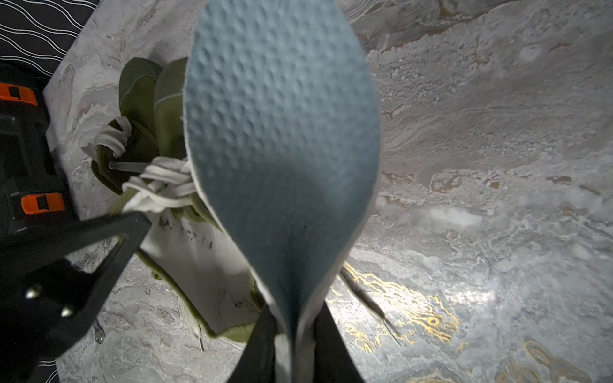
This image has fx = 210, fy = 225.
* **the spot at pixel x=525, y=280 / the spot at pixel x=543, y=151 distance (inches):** 3.4
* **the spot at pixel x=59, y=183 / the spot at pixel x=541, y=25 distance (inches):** 29.4
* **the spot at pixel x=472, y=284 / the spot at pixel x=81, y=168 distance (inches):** 24.7
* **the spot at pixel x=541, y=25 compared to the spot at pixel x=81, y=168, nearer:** spot at pixel x=541, y=25
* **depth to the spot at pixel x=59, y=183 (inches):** 18.0
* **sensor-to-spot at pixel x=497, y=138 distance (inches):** 6.1
